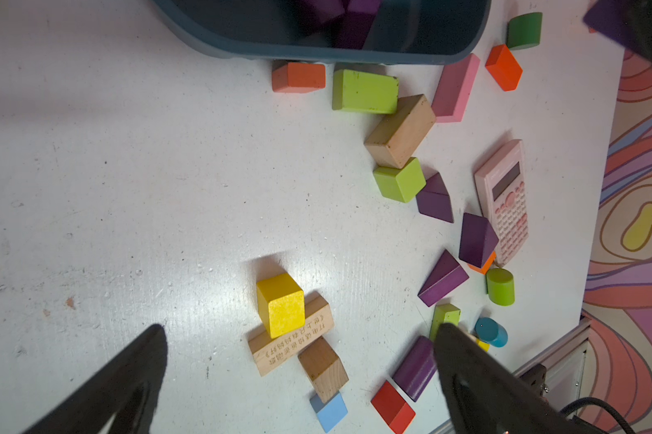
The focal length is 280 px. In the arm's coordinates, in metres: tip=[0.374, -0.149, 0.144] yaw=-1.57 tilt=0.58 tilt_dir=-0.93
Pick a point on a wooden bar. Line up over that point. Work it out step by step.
Wooden bar: at (293, 343)
Going straight down, the gripper lands at: (221, 235)
Gap right in the picture ~ 0.052 m
Gap up in the picture ~ -0.093 m
Picture right, in the arm's axes = (cos(yaw), sin(yaw)) = (cos(-1.57), sin(-1.57)) = (0.001, -1.000)
Picture up, in the arm's axes = (-sin(yaw), cos(yaw)) = (1.000, 0.001)
Move = gap right * picture right + gap up * picture up = 0.052 * (0.001, -1.000) + (-0.093) * (1.000, 0.001) = (-0.093, -0.052) m
Goal = tip + move = (0.374, -0.149) + (-0.093, -0.052) = (0.281, -0.201) m
Distance to move = sqrt((-0.093)**2 + (-0.052)**2) = 0.107 m
Lined up before the move (within 0.02 m)? 0.107 >= 0.02, so no
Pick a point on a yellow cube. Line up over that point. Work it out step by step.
Yellow cube: at (279, 305)
Going straight down, the gripper lands at: (221, 235)
Gap right in the picture ~ 0.034 m
Gap up in the picture ~ -0.047 m
Picture right, in the arm's axes = (cos(yaw), sin(yaw)) = (cos(-1.57), sin(-1.57)) = (0.001, -1.000)
Picture up, in the arm's axes = (-sin(yaw), cos(yaw)) = (1.000, 0.001)
Move = gap right * picture right + gap up * picture up = 0.034 * (0.001, -1.000) + (-0.047) * (1.000, 0.001) = (-0.047, -0.034) m
Goal = tip + move = (0.374, -0.149) + (-0.047, -0.034) = (0.327, -0.183) m
Distance to move = sqrt((-0.047)**2 + (-0.034)**2) = 0.058 m
Lined up before the move (within 0.02 m)? 0.058 >= 0.02, so no
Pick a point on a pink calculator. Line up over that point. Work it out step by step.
Pink calculator: at (505, 198)
Going straight down, the gripper lands at: (221, 235)
Gap right in the picture ~ 0.343 m
Gap up in the picture ~ -0.002 m
Picture right, in the arm's axes = (cos(yaw), sin(yaw)) = (cos(-1.57), sin(-1.57)) = (0.001, -1.000)
Picture up, in the arm's axes = (-sin(yaw), cos(yaw)) = (1.000, 0.001)
Move = gap right * picture right + gap up * picture up = 0.343 * (0.001, -1.000) + (-0.002) * (1.000, 0.001) = (-0.002, -0.343) m
Goal = tip + move = (0.374, -0.149) + (-0.002, -0.343) = (0.372, -0.492) m
Distance to move = sqrt((-0.002)**2 + (-0.343)**2) = 0.343 m
Lined up before the move (within 0.02 m)? 0.343 >= 0.02, so no
